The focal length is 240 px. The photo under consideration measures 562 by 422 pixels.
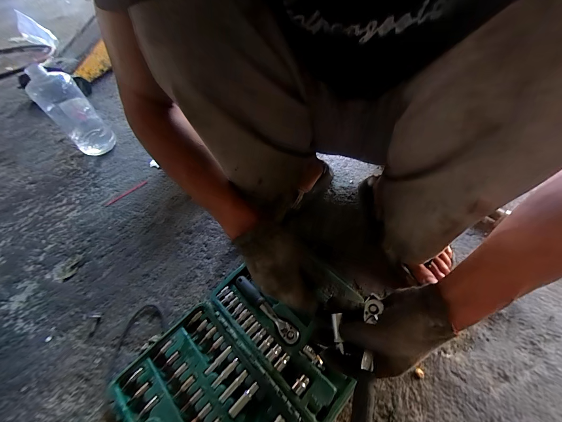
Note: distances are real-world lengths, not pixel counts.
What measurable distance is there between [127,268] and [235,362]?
33.4 cm

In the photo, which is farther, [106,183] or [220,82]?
[106,183]

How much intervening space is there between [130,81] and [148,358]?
421 millimetres

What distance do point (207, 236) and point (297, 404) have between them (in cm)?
36.5

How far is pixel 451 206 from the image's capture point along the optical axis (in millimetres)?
256

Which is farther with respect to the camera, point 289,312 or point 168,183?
point 168,183

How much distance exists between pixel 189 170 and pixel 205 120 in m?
0.117

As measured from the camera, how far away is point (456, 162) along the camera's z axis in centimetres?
21.8

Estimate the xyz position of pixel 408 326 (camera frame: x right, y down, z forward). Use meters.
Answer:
(0.143, 0.129, 0.274)

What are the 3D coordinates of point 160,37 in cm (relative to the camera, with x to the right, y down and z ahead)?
(-9.3, -13.4, 18.9)

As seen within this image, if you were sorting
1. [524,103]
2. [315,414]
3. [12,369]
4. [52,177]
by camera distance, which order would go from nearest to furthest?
[524,103], [315,414], [12,369], [52,177]

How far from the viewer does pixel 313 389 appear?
0.363 meters

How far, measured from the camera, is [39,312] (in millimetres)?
524

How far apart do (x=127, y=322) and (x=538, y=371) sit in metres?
0.709

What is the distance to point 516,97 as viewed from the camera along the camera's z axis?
5.88 inches

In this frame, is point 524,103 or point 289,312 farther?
point 289,312

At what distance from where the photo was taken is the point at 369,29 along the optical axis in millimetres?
180

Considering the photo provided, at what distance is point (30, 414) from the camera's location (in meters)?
0.412

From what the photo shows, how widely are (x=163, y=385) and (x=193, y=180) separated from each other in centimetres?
33.2

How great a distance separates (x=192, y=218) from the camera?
23.97 inches

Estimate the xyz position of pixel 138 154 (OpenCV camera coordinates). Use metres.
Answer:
(-0.438, -0.173, 0.751)

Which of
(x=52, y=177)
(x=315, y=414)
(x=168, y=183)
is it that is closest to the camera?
(x=315, y=414)

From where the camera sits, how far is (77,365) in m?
0.445
